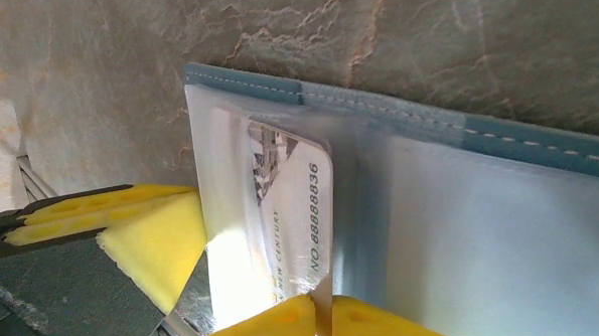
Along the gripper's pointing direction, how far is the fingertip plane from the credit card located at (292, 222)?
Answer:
Roughly 0.011 m ahead of the tips.
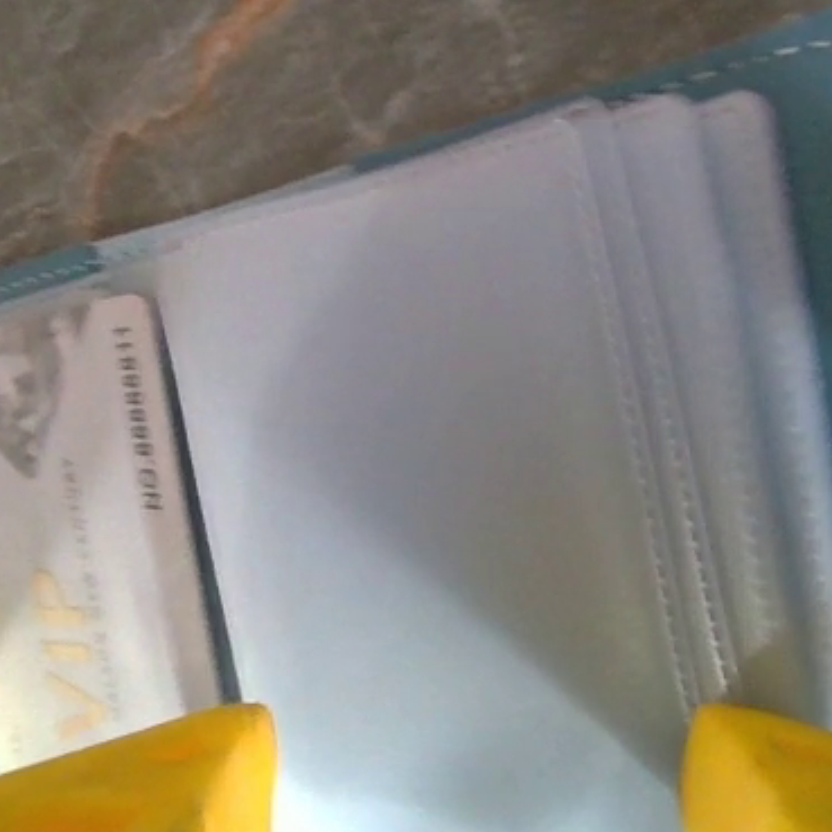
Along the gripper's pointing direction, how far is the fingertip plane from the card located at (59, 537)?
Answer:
Roughly 0.038 m ahead of the tips.
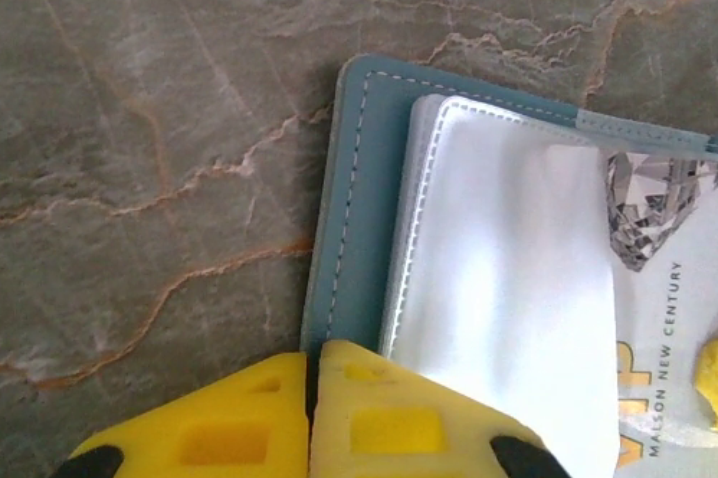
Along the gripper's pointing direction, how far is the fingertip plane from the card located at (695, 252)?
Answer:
Roughly 0.023 m ahead of the tips.
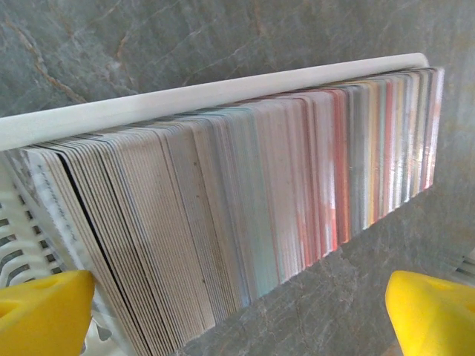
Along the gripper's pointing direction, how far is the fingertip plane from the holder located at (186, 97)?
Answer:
Roughly 0.037 m ahead of the tips.
